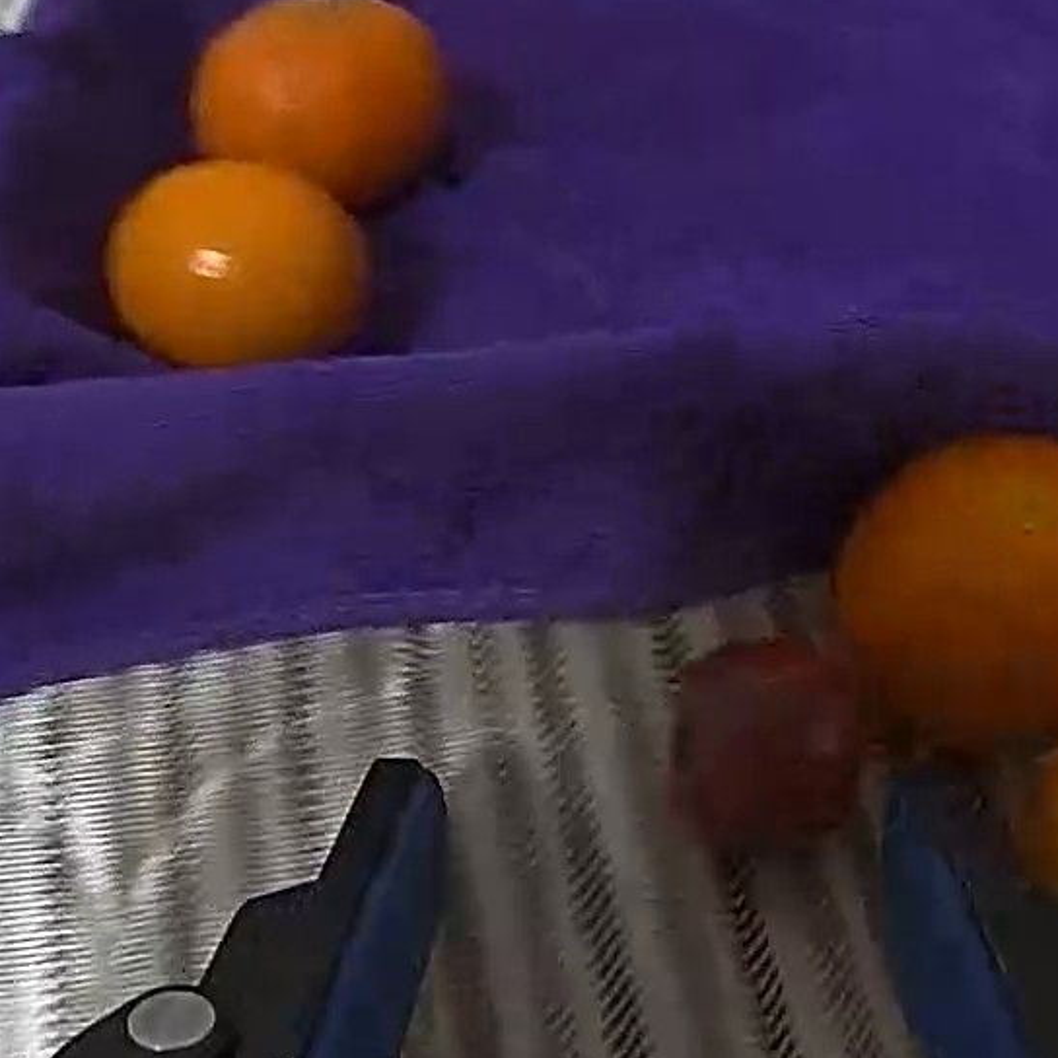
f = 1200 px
1. Can you tell me which is farther away, the red fruit or the purple towel?
Farther: the purple towel
2. Estimate how far the red fruit seen at (x=773, y=738) lies from the purple towel seen at (x=782, y=228) in the physical scene.
Somewhere around 98 millimetres.
3. How much is the width of the red fruit?
It's about 21 millimetres across.
